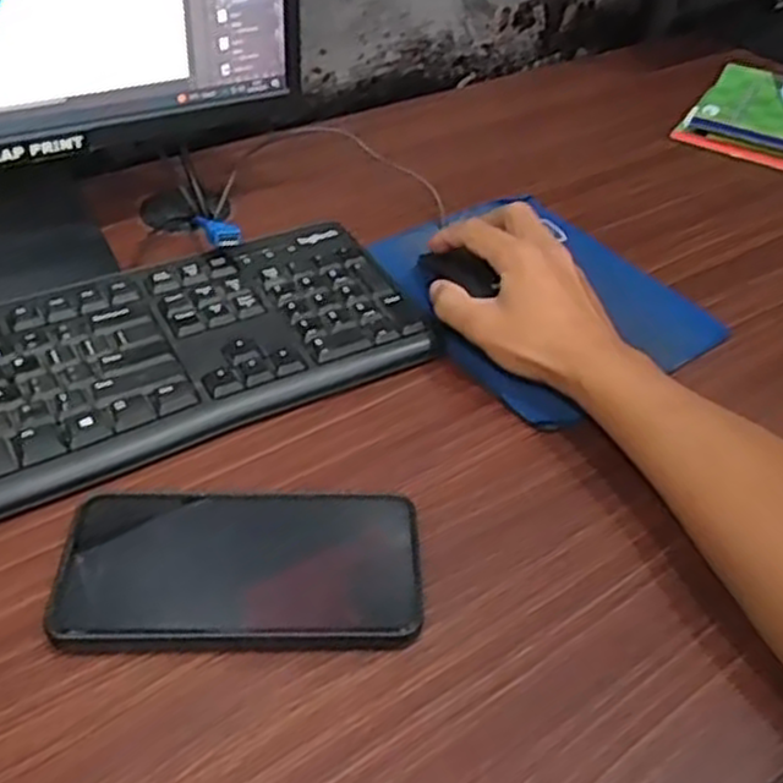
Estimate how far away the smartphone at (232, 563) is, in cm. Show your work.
Opposite edges: (58, 570), (421, 570)
Actual span parallel to the image plane: about 16.7 cm
Apparent span = 421 - 58 = 363 px
Focal length: about 890 px
Distance from the camera = focal length * actual span / apparent span = 890 * 16.7 / 363 = 40.9 cm
